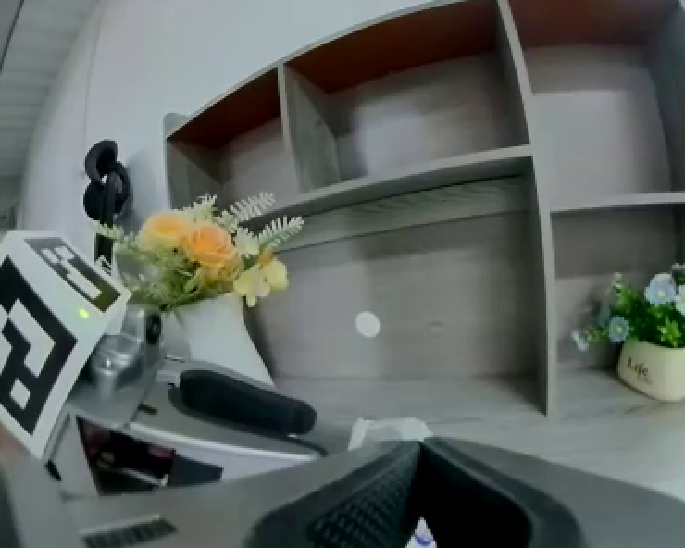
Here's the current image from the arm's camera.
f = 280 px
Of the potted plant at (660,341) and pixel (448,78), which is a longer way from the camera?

pixel (448,78)

